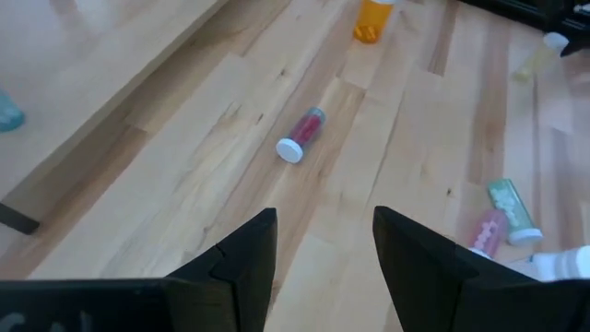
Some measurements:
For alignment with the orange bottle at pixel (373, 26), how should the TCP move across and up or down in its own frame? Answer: Shift 91 mm to the right and 100 mm up.
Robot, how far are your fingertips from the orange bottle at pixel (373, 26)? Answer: roughly 373 mm
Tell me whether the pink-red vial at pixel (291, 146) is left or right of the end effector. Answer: Confirmed: left.
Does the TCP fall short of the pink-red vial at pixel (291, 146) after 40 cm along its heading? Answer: No
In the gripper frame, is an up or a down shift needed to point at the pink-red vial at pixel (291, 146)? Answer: Shift down.
